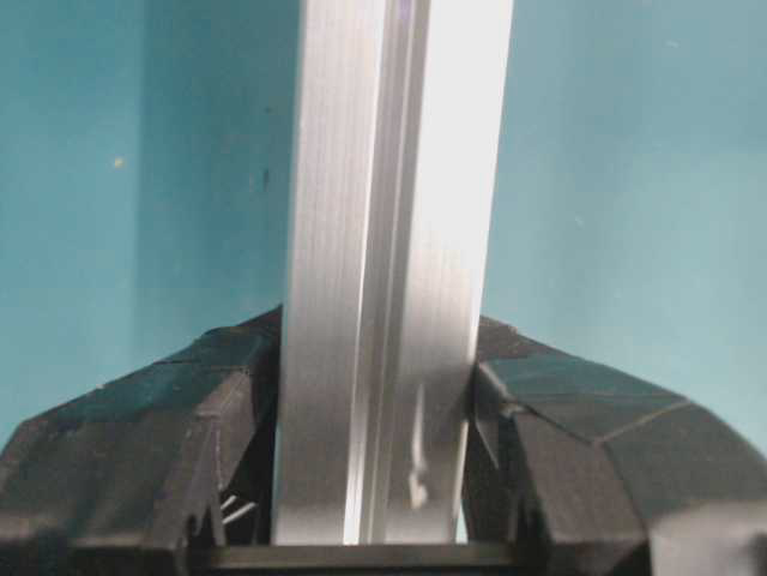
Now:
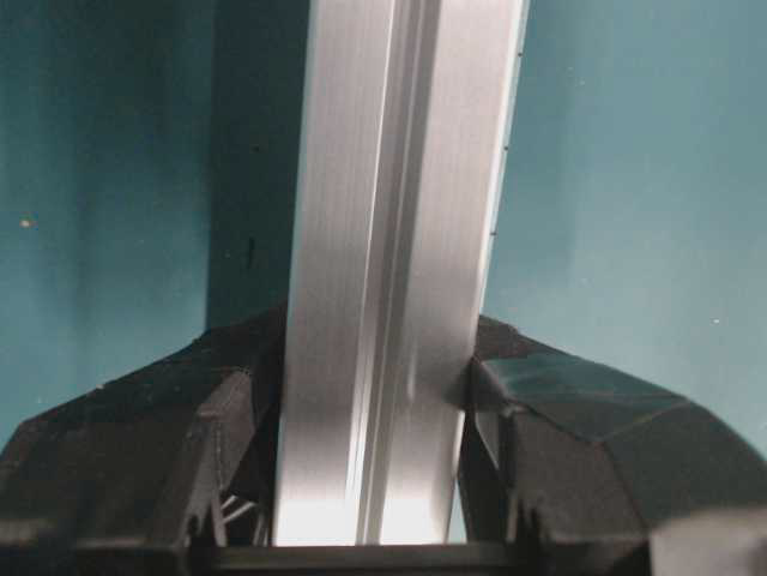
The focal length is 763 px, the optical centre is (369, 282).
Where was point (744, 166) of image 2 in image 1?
[587, 113]
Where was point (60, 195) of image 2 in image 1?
[154, 141]
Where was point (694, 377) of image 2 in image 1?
[568, 256]
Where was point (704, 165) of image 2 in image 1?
[561, 113]
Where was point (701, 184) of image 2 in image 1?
[560, 126]
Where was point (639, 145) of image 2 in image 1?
[519, 102]
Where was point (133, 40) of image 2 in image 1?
[202, 43]
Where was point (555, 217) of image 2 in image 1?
hidden
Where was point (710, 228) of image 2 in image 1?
[569, 155]
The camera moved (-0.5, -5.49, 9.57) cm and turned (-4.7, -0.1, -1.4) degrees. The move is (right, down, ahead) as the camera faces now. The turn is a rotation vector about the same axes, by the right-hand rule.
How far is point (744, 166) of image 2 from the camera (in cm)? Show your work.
In image 1: (587, 113)
Lens distortion: small
With the camera's turn undone = (587, 113) rotated by (4.7, 0.1, 1.4) degrees = (598, 51)
Shift in x = 598 - 744 = -146 px
Pixels from centre = 598 - 369 = 229 px
Depth = (focal length · move right - pixels from centre · move ahead) / shift = (763 · (-0.5) - 229 · 9.57) / (-146) = (-381.5 - 2191.53) / (-146) = -2573.03 / (-146) = 17.6 cm
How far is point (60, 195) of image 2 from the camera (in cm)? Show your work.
In image 1: (154, 141)
Lens distortion: small
With the camera's turn undone = (154, 141) rotated by (4.7, 0.1, 1.4) degrees = (156, 70)
Shift in y = 70 - 195 = -125 px
Pixels from centre = 70 - 282 = -212 px
Depth = (focal length · move down - pixels from centre · move ahead) / shift = (763 · (-5.49) - (-212) · 9.57) / (-125) = (-4188.87 - (-2028.84)) / (-125) = -2160.03 / (-125) = 17.3 cm
